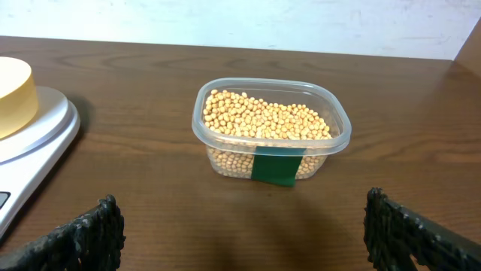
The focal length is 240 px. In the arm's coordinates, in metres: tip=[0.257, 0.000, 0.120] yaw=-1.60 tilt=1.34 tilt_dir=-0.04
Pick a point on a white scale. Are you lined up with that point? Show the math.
White scale: at (32, 149)
Going straight down, the gripper lands: below the image
Gap right in the image ≈ -0.210 m
Gap up in the image ≈ 0.134 m
Image right, in the arm's axes = (cos(yaw), sin(yaw)) = (cos(-1.60), sin(-1.60)) = (-0.029, -1.000)
Image up, in the arm's axes = (-sin(yaw), cos(yaw)) = (1.000, -0.029)
Move = gap right · image right + gap up · image up = -0.210 · (-0.029, -1.000) + 0.134 · (1.000, -0.029) = (0.140, 0.206) m
Goal = tip + move = (0.257, 0.000) + (0.140, 0.206) = (0.397, 0.206) m
Distance to move = √(0.140² + 0.206²) = 0.249 m
Lined up (within 0.02 m)? 0.249 ≥ 0.02, so no
